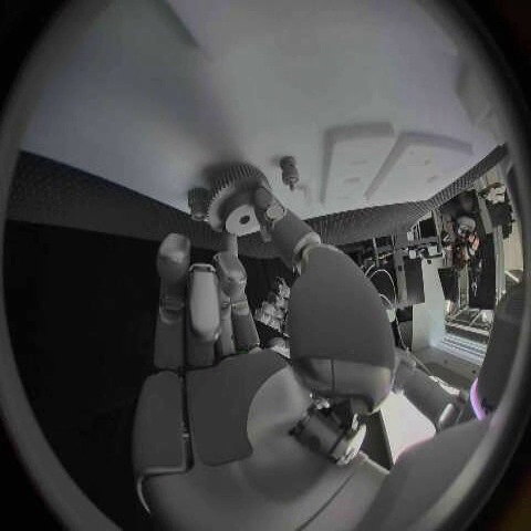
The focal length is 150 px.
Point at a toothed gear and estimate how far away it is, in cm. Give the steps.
Position in the image: (235, 185)
Opposite edges: (208, 214), (255, 167)
Apparent size = √((255 - 208)² + (214 - 167)²) = 66 px
Real size ≈ 5.1 cm
Distance = focal length · real size / apparent size = 150 · 5.1 / 66 = 11.6 cm
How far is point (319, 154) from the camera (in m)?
0.104
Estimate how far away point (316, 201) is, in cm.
18.9
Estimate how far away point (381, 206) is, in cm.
21.3
